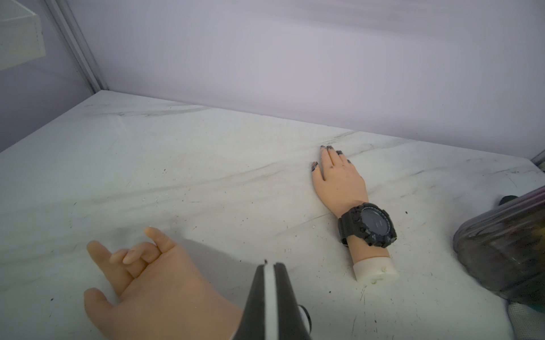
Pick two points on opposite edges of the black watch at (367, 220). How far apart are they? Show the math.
Physical span ≈ 5.0 cm
Edge pixels: (366, 242), (368, 203)
Span in pixels = √((368 - 366)² + (242 - 203)²) = 39 px
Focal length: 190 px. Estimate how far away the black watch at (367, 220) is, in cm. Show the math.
Depth = focal length × physical span / span in pixels = 190 × 5.0 / 39 = 24.4 cm
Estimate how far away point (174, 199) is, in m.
0.310
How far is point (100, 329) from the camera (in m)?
0.172
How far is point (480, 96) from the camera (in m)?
0.416
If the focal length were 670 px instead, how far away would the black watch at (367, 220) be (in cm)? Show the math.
Depth = focal length × physical span / span in pixels = 670 × 5.0 / 39 = 85.9 cm
